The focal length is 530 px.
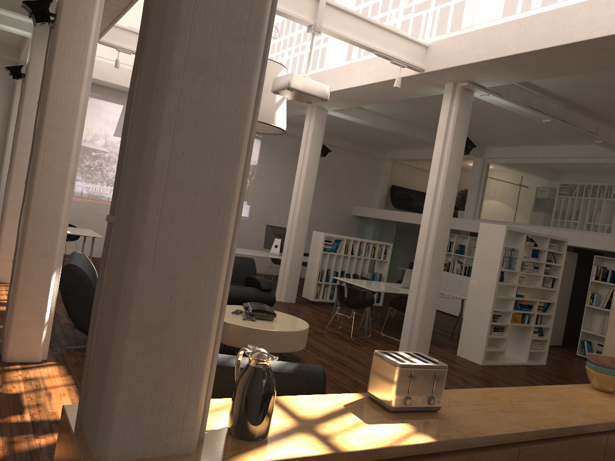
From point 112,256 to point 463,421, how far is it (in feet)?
7.33

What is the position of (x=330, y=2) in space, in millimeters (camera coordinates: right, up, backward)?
(335, 3401, -7928)

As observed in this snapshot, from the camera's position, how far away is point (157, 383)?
208cm

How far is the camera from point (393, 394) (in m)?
3.08

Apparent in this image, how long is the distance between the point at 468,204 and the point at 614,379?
1296 cm

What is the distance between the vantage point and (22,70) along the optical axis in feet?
46.2

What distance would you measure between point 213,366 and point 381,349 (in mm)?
8086

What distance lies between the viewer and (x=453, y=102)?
940cm

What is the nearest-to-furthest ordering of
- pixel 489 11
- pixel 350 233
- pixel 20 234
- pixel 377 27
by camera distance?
pixel 20 234
pixel 377 27
pixel 489 11
pixel 350 233

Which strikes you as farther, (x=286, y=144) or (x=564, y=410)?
(x=286, y=144)

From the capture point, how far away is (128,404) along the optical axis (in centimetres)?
203

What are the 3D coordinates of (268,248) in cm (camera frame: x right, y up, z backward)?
(-121, -54, -1632)

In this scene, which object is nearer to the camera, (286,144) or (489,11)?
(489,11)

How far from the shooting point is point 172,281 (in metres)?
2.06

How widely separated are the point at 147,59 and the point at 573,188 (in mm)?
14409

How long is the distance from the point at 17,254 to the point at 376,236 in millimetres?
14867

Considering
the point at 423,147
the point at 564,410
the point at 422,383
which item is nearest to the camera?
the point at 422,383

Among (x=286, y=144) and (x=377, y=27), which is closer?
(x=377, y=27)

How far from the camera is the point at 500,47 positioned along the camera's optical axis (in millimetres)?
7744

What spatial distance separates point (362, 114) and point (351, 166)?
6299 millimetres

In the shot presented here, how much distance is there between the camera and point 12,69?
9951 millimetres

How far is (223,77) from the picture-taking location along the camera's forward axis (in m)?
2.08

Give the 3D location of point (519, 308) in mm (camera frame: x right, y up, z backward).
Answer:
(4263, -1562, -10693)
